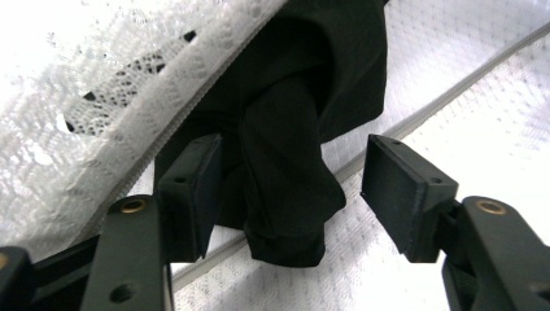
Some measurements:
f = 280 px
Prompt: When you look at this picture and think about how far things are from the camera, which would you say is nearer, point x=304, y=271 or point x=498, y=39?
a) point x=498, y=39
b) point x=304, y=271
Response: b

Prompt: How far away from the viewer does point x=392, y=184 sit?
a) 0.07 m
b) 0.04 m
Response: a

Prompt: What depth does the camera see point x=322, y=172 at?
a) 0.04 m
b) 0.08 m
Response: b

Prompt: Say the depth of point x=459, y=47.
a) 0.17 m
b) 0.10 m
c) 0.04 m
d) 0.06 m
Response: a

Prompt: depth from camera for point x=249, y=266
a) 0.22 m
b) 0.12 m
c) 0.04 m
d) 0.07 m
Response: b

